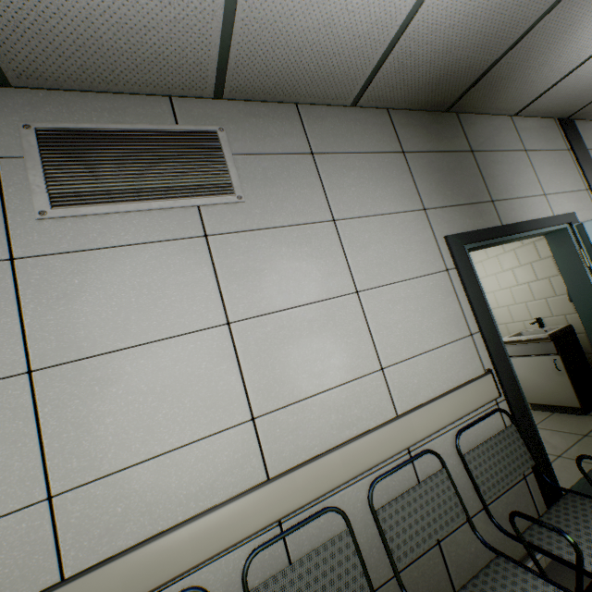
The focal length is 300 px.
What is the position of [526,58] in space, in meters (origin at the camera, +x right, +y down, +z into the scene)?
(1.74, -1.79, 2.24)

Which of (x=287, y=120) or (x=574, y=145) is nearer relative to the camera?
(x=287, y=120)

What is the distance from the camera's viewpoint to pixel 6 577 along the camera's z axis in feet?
3.41

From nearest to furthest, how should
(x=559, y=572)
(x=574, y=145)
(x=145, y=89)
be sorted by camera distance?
1. (x=145, y=89)
2. (x=559, y=572)
3. (x=574, y=145)

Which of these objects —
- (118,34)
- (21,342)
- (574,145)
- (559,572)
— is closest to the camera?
(21,342)

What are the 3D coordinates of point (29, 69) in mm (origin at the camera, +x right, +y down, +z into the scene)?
(-1220, -1034, 1354)

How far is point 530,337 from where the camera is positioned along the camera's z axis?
3.66 meters

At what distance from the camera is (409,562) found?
1561 millimetres

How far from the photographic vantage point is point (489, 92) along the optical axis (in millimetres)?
2514

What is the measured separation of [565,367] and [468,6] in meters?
3.72

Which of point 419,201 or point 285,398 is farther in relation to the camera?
point 419,201

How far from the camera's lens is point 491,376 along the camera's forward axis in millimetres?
2016

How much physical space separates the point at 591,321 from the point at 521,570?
257cm

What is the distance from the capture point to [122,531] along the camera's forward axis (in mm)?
1181

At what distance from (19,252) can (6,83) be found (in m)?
0.84

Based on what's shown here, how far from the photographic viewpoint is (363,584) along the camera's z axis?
1.35 meters

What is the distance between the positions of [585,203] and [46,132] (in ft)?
15.0

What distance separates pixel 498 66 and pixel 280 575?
3467mm

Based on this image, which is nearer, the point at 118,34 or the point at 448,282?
the point at 118,34

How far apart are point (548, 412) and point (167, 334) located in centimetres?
461

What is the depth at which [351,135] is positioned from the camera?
7.04 feet

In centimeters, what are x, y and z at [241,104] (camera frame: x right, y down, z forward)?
(-34, -121, 187)

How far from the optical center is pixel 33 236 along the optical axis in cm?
131
